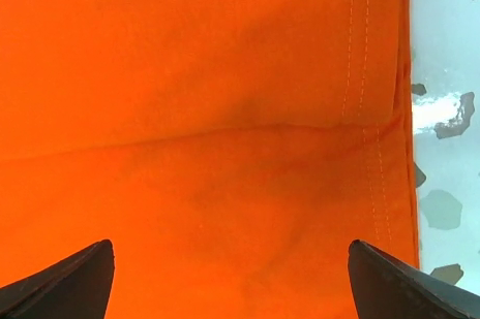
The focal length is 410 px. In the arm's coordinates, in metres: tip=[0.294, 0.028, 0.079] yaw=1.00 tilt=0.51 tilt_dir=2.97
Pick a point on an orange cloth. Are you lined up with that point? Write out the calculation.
Orange cloth: pixel (195, 106)
Where the gripper would land: (260, 184)
Error right in the image: about -0.032 m
Error up in the image: about 0.039 m
Image right, in the arm's axes = (cos(yaw), sin(yaw)) = (cos(1.00), sin(1.00)) = (0.540, 0.841)
Image up, in the arm's axes = (-sin(yaw), cos(yaw)) = (-0.841, 0.540)
Move = error right * image right + error up * image up = -0.032 * (0.540, 0.841) + 0.039 * (-0.841, 0.540) = (-0.050, -0.006) m
New position = tip + move = (0.294, 0.028) + (-0.050, -0.006) = (0.244, 0.022) m
Length of the move = sqrt((-0.050)^2 + (-0.006)^2) = 0.050 m
Lined up (within 0.02 m)? 0.050 >= 0.02, so no
